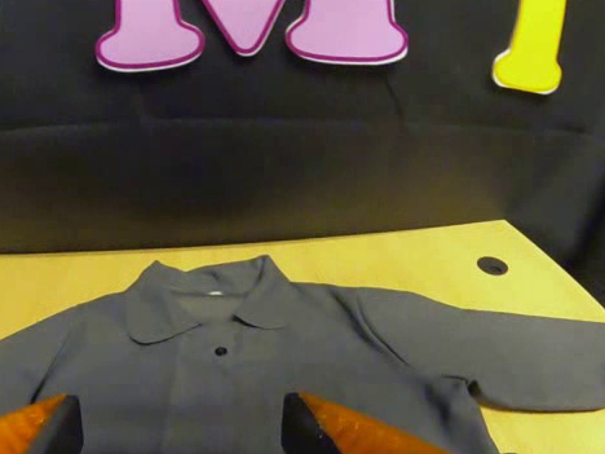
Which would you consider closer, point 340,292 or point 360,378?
point 360,378

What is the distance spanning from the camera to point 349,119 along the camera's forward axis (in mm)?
517

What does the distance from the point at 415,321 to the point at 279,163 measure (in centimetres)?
28.7

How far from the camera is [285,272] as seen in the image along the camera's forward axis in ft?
1.94

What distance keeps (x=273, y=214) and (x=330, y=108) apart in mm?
198

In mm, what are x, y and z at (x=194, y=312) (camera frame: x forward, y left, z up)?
(500, 132, -124)

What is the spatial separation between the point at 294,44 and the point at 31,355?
508 millimetres

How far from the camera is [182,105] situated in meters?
0.45

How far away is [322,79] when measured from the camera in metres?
0.47

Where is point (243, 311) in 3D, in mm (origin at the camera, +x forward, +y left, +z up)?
(504, 70, -119)

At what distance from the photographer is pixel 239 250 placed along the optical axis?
2.069 ft

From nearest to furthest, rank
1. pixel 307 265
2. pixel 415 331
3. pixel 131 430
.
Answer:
1. pixel 131 430
2. pixel 415 331
3. pixel 307 265

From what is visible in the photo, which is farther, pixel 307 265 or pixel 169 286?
pixel 307 265

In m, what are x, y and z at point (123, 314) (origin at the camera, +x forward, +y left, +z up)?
(0.475, 0.220, -0.129)

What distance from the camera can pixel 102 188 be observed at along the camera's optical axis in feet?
1.64

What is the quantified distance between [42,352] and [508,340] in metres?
0.57

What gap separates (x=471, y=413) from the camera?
34.7 cm

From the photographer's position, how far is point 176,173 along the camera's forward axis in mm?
513

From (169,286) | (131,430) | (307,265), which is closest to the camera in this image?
(131,430)

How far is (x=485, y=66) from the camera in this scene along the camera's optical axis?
0.50m

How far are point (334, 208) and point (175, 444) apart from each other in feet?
1.42

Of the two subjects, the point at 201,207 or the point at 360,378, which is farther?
the point at 201,207

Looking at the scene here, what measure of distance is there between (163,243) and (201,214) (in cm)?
8.8
